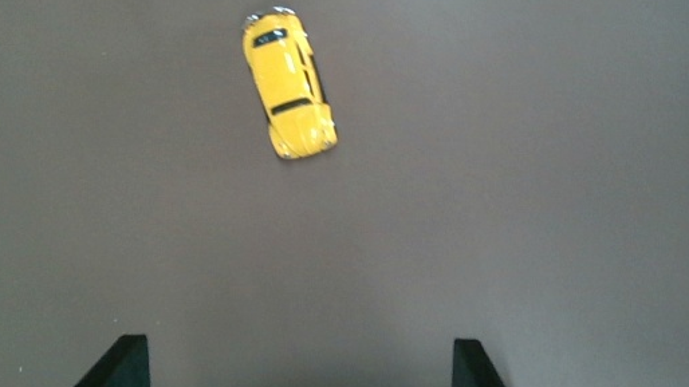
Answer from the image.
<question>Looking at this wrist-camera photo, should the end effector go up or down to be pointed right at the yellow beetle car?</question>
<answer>up</answer>
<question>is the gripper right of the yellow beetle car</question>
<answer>Yep.</answer>
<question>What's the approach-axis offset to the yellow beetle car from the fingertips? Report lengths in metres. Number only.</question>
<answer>0.207</answer>
